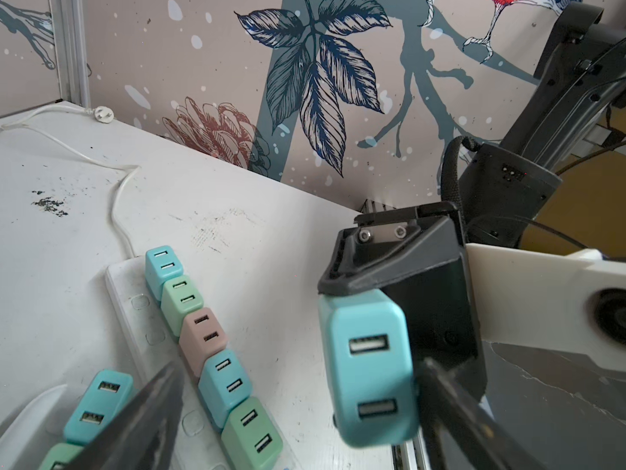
Input: Which way would a fan aimed from the plug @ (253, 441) at the teal charger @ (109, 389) push the air, left or right as seen by the camera?
Output: left
Input: A gripper heading camera-right to come level with the white power strip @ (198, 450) halts here. Which error is this, overshot or stopped short?
Output: overshot
Input: I want to add a text label beside the teal charger on its side away from the gripper. Should it go to the left or right of the teal charger?
Output: left
